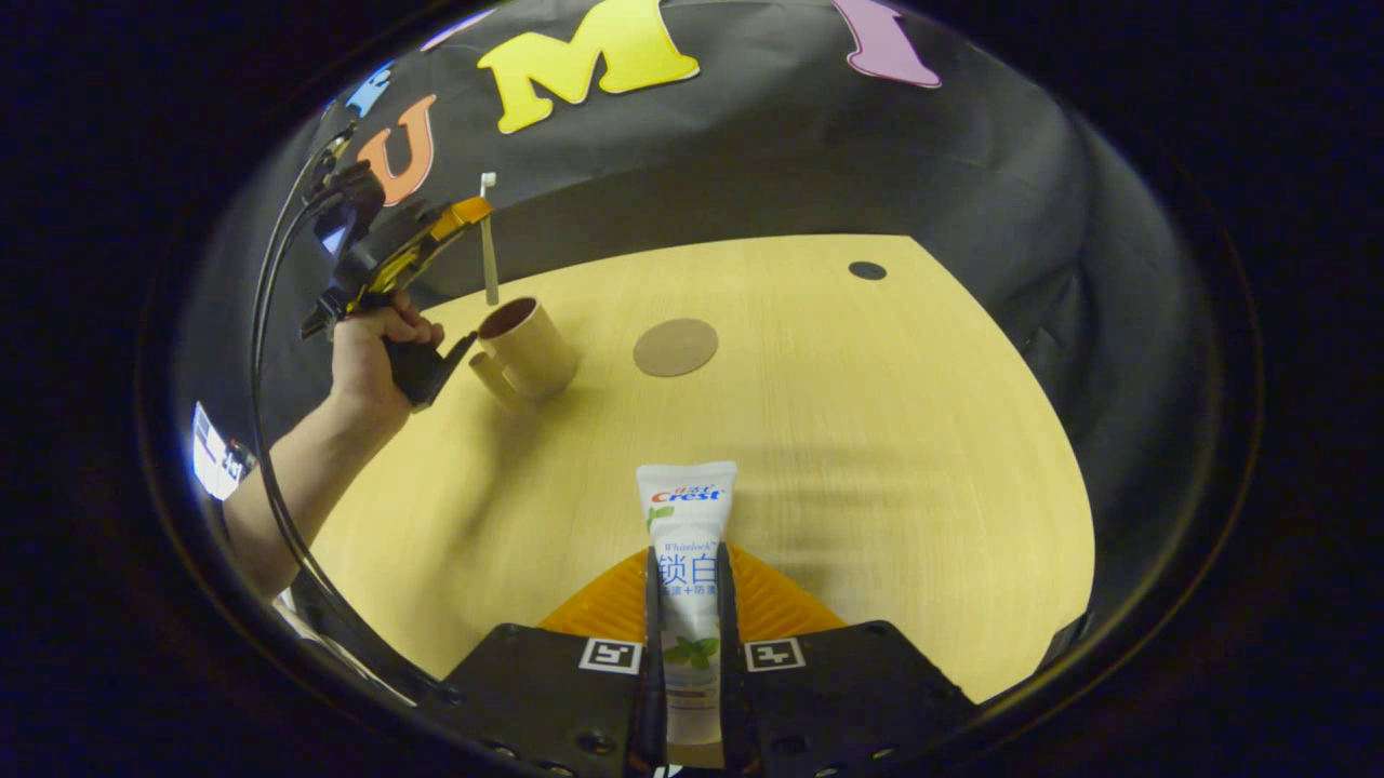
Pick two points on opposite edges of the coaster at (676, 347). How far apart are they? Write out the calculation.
True size ≈ 9.4 cm
Edge pixels: (635, 361), (717, 333)
Size in the image = √((717 - 635)² + (361 - 333)²) = 87 px
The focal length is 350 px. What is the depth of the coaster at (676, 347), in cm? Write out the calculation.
Distance from the camera = focal length × true size / size in the image = 350 × 9.4 / 87 = 37.8 cm
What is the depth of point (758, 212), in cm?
46.8
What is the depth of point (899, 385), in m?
0.28
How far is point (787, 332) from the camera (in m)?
0.35
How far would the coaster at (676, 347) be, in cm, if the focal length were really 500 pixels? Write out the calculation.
Distance from the camera = focal length × true size / size in the image = 500 × 9.4 / 87 = 54.0 cm
